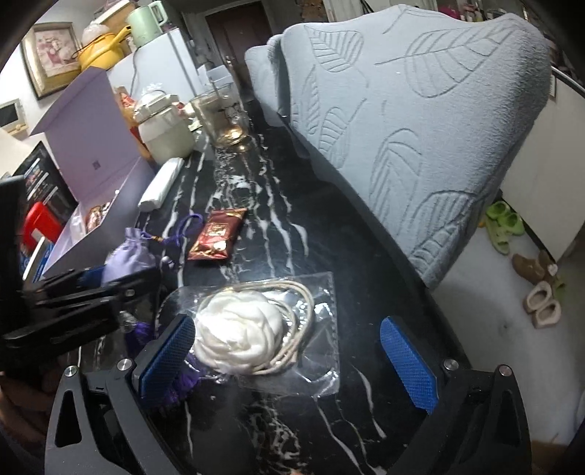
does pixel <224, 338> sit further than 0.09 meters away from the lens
yes
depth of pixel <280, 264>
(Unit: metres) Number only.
0.177
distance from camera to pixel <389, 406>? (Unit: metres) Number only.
0.095
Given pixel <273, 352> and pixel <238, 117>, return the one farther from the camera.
pixel <238, 117>
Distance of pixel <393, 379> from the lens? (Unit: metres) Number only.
0.104
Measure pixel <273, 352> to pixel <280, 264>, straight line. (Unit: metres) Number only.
0.074
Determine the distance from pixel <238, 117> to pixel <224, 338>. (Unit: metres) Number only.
0.354
